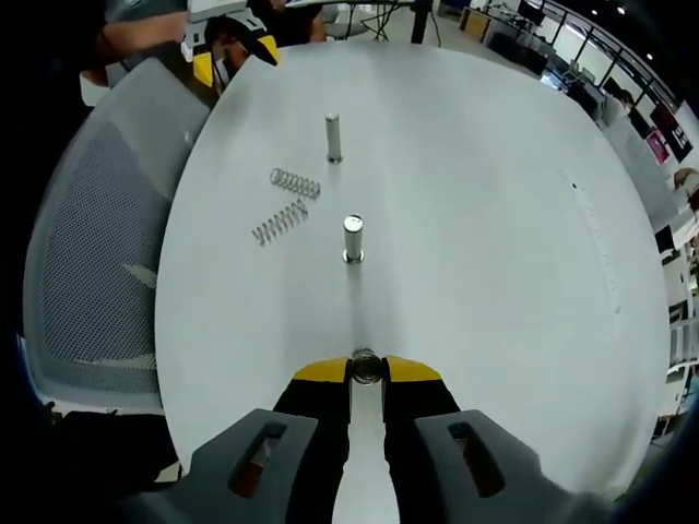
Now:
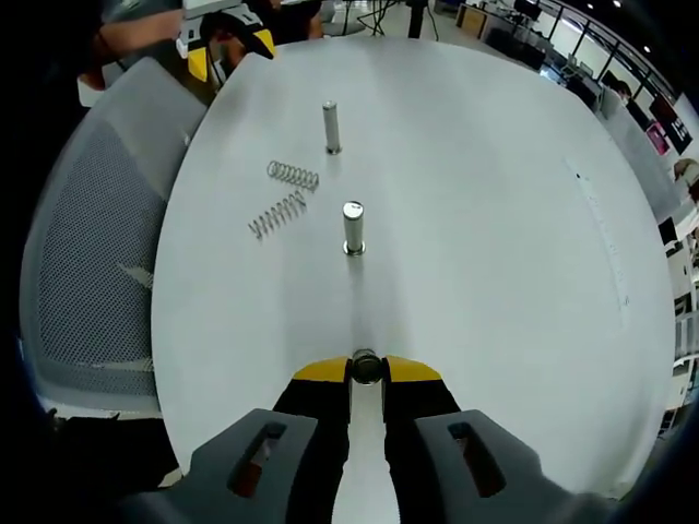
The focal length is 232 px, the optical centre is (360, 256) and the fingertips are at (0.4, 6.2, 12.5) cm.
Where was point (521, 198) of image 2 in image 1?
[516, 207]
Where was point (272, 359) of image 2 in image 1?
[273, 360]
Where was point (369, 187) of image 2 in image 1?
[369, 196]
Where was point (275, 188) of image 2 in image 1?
[278, 195]
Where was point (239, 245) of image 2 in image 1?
[242, 250]
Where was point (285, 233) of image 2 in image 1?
[287, 240]
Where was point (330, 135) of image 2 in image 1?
[332, 145]
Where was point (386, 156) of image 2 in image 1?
[385, 166]
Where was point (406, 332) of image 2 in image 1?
[403, 336]
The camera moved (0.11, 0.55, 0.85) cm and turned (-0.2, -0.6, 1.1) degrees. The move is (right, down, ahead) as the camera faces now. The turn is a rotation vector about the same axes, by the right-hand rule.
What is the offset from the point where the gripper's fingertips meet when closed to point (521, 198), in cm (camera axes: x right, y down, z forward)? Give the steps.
Match in image 1: (516, 207)
Lens distortion: too large to triangulate
Estimated depth ≈ 20.5 cm
Right of the camera ≈ 17.8 cm
Down from the camera ≈ -6.4 cm
From the fingertips = (right, down, depth) − fingertips = (17.8, -6.4, 20.5) − (0.4, 6.2, 12.5) = (17.4, -12.6, 8.0) cm
Would closing now pinch that exact spot? no
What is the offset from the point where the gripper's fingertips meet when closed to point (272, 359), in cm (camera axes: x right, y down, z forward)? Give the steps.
Match in image 1: (273, 360)
Lens distortion: too large to triangulate
Estimated depth ≈ 14.7 cm
Right of the camera ≈ -6.4 cm
Down from the camera ≈ 7.5 cm
From the fingertips = (right, down, depth) − fingertips = (-6.4, 7.5, 14.7) − (0.4, 6.2, 12.5) = (-6.8, 1.3, 2.2) cm
Would closing now pinch that exact spot? no
